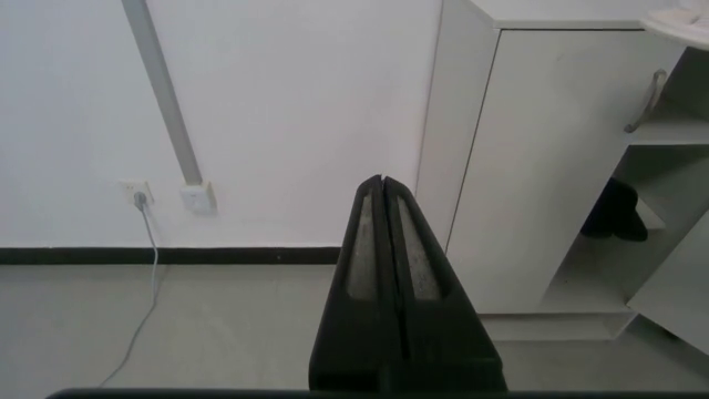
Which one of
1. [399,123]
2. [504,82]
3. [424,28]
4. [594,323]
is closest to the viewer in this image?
[504,82]

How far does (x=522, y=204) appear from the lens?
58.5 cm

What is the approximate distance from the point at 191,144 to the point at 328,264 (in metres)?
0.49

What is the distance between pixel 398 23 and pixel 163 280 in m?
0.89

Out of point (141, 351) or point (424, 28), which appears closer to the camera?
point (424, 28)

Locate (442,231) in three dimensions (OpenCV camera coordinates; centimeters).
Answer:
(16.1, 4.7, 65.4)

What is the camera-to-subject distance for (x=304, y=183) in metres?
0.88

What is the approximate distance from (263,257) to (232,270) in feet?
0.32

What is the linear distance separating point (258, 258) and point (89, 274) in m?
0.48

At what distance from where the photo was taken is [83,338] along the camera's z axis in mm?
891

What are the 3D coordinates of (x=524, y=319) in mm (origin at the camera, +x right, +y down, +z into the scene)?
(430, 287, 906)

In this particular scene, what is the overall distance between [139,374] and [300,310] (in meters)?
0.39

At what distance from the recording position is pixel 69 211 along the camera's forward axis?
92.7cm

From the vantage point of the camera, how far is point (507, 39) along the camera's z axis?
0.41 meters

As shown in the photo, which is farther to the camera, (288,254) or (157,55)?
(288,254)

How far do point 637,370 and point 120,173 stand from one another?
4.287 feet

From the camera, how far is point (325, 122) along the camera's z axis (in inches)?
30.62

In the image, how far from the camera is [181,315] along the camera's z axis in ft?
3.06

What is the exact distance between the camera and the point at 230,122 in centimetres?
77.3

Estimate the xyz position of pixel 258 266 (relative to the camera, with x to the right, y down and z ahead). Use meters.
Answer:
(-0.271, 0.177, 1.048)

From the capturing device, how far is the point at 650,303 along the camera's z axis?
2.522 ft

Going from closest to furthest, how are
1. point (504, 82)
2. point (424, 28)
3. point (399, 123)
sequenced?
point (504, 82) < point (424, 28) < point (399, 123)

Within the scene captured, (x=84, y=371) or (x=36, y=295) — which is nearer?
(x=84, y=371)
